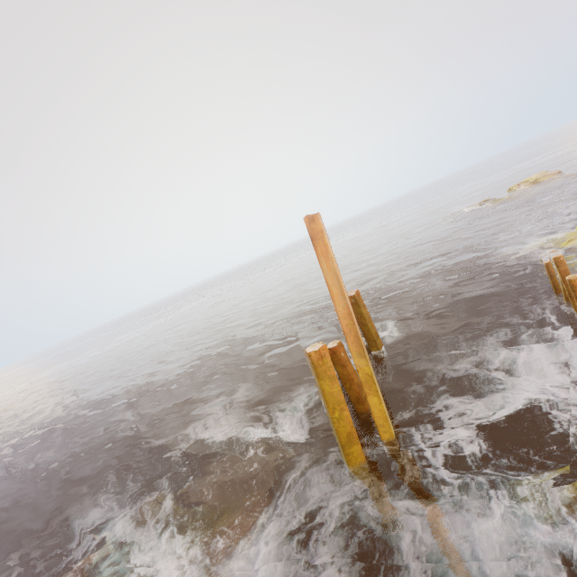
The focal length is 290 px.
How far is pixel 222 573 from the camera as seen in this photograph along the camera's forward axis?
5301mm

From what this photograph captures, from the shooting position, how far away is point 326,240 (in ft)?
18.8

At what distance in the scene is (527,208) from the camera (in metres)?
26.0

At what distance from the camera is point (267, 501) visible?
664 centimetres

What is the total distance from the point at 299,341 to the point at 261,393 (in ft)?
16.8

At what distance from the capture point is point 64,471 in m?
13.7

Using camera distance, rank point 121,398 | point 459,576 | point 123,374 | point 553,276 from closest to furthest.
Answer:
1. point 459,576
2. point 553,276
3. point 121,398
4. point 123,374

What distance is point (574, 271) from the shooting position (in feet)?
34.7

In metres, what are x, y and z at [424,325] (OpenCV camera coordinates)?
(6.04, 1.63, 12.84)

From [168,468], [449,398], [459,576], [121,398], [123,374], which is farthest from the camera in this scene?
[123,374]

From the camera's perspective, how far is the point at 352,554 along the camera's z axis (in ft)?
17.5

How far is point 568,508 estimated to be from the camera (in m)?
4.01

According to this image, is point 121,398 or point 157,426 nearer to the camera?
point 157,426

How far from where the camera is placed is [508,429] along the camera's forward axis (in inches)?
253

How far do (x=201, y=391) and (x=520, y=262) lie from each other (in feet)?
57.9

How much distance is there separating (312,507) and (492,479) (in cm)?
379

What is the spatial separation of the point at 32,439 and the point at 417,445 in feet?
88.1

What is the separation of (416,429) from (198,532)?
18.9 ft

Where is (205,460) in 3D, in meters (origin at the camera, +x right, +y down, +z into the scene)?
(-2.75, 5.66, 9.51)

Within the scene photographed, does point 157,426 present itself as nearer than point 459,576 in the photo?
No

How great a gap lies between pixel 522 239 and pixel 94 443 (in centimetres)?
2809

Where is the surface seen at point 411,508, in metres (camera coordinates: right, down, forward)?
(2.43, 4.33, 5.70)

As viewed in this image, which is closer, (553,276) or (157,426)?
(553,276)
